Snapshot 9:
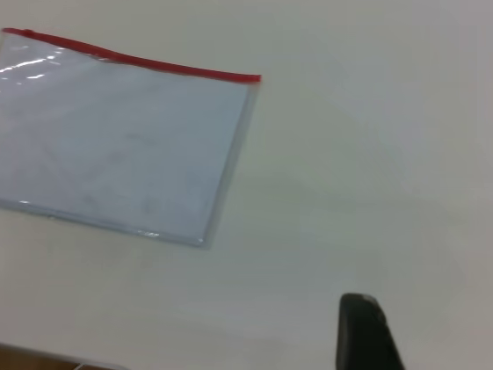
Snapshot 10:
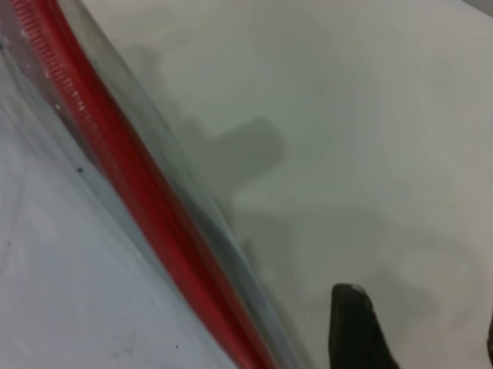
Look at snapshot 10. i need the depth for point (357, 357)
~89mm.

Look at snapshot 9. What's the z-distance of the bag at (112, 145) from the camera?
~579mm.

